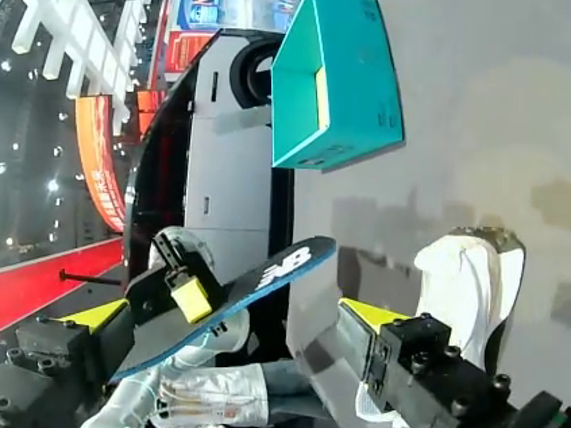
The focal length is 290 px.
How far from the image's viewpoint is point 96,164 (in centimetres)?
559.9

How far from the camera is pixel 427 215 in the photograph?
15.13 inches

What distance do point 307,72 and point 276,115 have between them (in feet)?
0.562

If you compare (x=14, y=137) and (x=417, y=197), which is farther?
(x=14, y=137)

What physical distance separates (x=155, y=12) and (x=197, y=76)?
593.2 centimetres

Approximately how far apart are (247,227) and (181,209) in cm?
66.4

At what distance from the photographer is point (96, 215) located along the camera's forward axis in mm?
6029

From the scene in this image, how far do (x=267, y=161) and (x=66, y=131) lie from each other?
597.8cm

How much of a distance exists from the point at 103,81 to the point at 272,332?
7.089 metres

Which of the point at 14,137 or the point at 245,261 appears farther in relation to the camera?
the point at 14,137

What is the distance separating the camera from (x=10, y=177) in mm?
3751

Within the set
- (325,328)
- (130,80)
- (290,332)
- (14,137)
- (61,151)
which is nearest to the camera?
(325,328)

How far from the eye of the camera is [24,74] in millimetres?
3585

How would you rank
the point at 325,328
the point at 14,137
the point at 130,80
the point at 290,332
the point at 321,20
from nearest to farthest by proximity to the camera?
the point at 321,20 < the point at 325,328 < the point at 290,332 < the point at 14,137 < the point at 130,80

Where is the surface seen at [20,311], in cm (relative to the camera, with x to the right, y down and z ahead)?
(-535.7, 217.5, 379.0)

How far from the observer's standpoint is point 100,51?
549.5 cm

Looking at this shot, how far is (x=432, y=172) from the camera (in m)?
0.371

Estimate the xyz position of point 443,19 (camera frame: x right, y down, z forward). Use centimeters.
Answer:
(24.1, -26.4, 29.1)

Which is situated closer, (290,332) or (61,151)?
(290,332)

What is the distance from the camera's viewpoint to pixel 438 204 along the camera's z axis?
36.1 centimetres

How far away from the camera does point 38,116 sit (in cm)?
430.1

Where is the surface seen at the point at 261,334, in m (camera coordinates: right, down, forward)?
(-0.211, 1.219, 2.724)

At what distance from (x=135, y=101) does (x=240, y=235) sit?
5.489 metres
